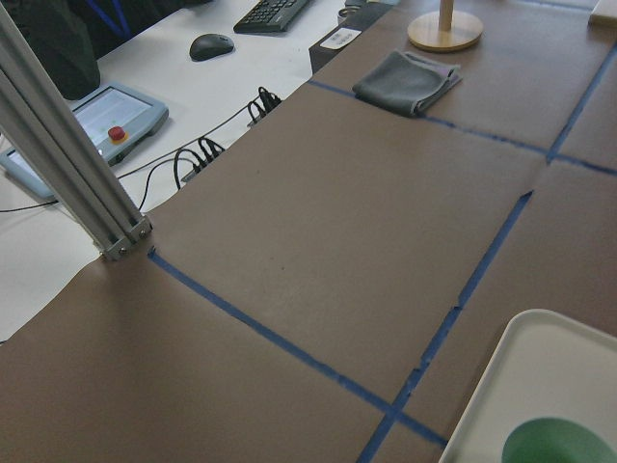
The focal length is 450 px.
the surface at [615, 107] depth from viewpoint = 0.597 meters
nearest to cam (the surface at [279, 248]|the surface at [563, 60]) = the surface at [279, 248]
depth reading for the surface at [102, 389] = 0.456 meters
